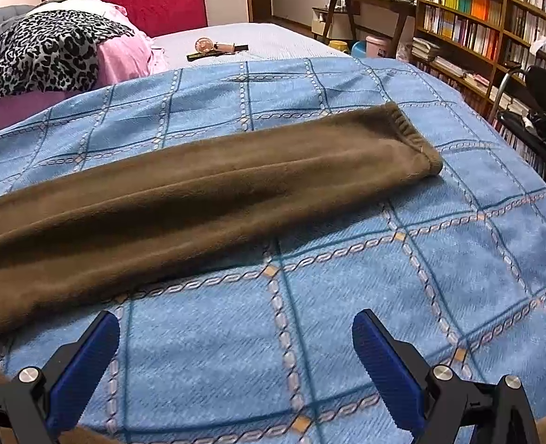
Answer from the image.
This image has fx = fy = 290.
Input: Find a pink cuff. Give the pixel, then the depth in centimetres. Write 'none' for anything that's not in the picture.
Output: none
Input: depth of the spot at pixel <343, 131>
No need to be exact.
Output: About 38 cm.
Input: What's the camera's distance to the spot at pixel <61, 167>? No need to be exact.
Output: About 34 cm.
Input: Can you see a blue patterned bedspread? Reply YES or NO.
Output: YES.
